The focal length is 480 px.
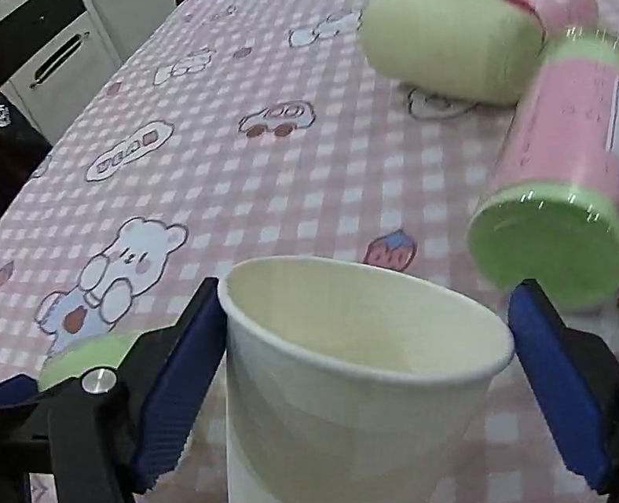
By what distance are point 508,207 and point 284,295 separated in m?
0.09

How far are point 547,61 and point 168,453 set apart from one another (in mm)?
225

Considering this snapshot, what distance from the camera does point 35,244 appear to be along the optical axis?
14.53 inches

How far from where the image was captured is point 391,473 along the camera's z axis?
9.2cm

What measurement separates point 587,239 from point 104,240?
1.022 feet

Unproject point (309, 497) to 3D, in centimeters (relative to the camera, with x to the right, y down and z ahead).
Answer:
(-0.2, 5.5, 9.8)

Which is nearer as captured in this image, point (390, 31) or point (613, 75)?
point (613, 75)

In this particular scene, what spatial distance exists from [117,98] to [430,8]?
40.1 centimetres

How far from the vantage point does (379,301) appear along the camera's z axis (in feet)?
0.42

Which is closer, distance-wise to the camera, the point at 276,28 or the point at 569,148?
the point at 569,148

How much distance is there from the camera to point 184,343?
0.09 meters

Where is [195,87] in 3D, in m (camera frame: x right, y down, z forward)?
(-0.118, -0.162, 0.464)

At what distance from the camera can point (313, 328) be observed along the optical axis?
5.30 inches

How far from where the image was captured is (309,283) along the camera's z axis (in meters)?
0.13

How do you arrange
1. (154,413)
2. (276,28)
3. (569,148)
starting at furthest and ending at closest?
1. (276,28)
2. (569,148)
3. (154,413)

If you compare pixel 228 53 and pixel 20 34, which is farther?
pixel 20 34

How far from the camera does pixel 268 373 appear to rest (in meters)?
0.09

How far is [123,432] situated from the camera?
0.234 feet

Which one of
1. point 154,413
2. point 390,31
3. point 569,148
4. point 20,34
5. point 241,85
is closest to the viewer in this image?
point 154,413

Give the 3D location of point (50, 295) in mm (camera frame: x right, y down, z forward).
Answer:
(-188, 39, 318)

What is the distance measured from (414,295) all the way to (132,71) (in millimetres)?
572

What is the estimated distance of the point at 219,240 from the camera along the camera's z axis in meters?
0.29

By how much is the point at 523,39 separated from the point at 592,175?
0.453ft
